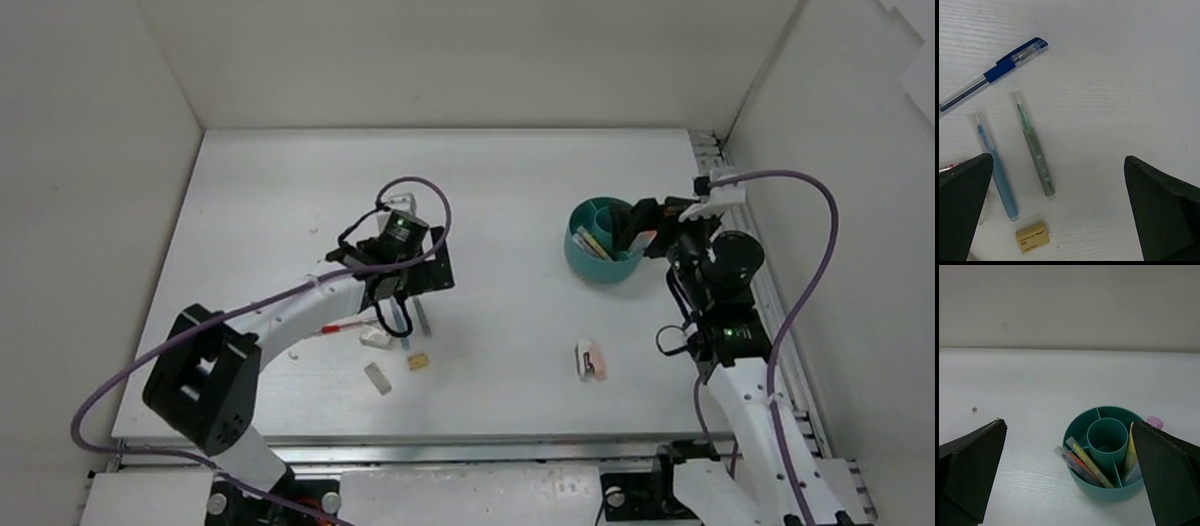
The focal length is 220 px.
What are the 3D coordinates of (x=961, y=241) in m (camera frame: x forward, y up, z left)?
(0.105, -0.055, 0.054)

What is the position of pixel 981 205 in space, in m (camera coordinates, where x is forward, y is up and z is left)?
(0.130, -0.046, 0.054)

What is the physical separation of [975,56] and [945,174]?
5.17 inches

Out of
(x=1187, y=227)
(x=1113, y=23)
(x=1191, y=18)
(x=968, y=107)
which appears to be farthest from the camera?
(x=1191, y=18)

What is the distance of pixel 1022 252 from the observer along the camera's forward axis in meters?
0.23

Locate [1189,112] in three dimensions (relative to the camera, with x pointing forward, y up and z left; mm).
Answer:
(268, 22, -147)

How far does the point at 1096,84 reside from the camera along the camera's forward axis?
0.23 meters

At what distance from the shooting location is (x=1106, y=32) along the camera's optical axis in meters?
0.22

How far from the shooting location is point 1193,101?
26.6cm

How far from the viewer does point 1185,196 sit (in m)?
0.08

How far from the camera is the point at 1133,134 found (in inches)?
9.92

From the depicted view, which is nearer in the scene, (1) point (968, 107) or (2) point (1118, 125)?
(1) point (968, 107)

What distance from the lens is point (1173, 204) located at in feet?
0.27

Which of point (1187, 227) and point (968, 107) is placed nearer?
point (1187, 227)

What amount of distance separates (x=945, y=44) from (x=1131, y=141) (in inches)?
8.28

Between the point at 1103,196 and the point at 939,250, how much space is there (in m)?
0.20

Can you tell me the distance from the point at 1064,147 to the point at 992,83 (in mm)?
96

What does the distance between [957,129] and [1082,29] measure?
15.5 centimetres

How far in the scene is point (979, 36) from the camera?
193 millimetres

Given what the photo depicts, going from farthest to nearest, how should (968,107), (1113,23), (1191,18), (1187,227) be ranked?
(1191,18) → (1113,23) → (968,107) → (1187,227)

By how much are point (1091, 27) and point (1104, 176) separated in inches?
6.28

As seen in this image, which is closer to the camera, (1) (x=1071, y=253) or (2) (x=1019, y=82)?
(2) (x=1019, y=82)

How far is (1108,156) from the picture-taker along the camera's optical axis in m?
0.25
